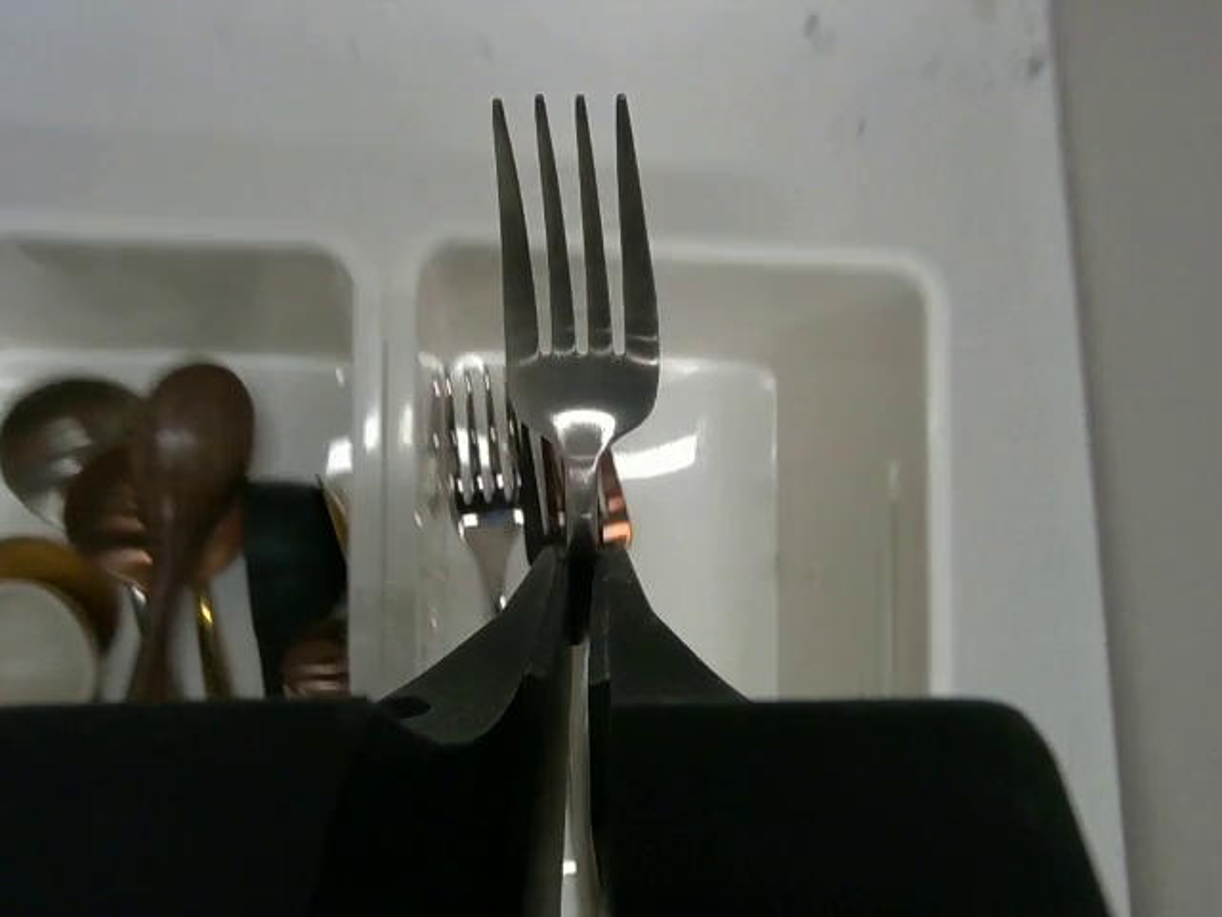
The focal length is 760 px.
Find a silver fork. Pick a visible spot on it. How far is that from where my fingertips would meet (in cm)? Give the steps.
Where the fingertips would meet: at (588, 562), depth ≈ 14.9 cm
Silver fork: at (485, 501), depth ≈ 24.7 cm
Ahead = object depth - fingertip depth = 24.7 - 14.9 = 9.8 cm
Right of the fingertips ≈ -3.7 cm
Down from the fingertips ≈ -0.7 cm
Total distance = sqrt(ahead^2 + right^2 + down^2) = sqrt(9.8^2 + (-3.7)^2 + (-0.7)^2) = 10.5 cm
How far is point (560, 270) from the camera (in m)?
0.130
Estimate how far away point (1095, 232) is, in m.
0.309
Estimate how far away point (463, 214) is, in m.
0.270
